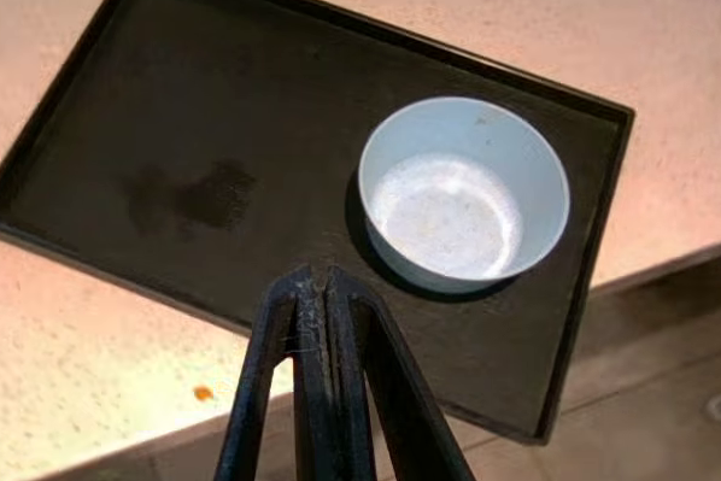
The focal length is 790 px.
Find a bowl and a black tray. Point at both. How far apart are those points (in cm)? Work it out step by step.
Bowl: at (463, 181), depth ≈ 49.6 cm
Black tray: at (174, 177), depth ≈ 49.4 cm
Offset in the image plane ≈ 18.3 cm
Depth offset = 49.6 - 49.4 = 0.2 cm
Distance = sqrt(offset in the image plane^2 + depth offset^2) = sqrt(18.3^2 + 0.2^2) = 18.3 cm
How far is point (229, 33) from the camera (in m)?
0.537
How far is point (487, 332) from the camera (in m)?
0.469
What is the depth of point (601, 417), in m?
1.327
